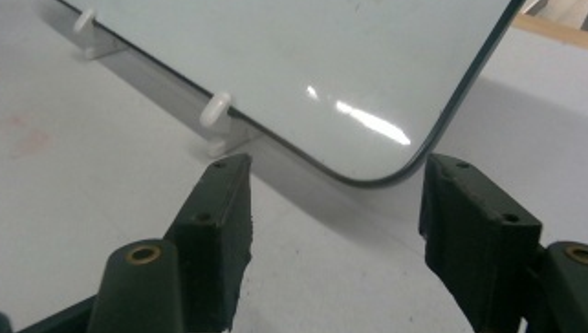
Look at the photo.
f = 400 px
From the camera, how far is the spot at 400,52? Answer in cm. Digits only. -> 19.1
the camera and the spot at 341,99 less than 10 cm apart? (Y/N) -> N.
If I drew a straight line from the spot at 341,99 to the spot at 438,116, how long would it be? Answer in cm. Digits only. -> 4.8
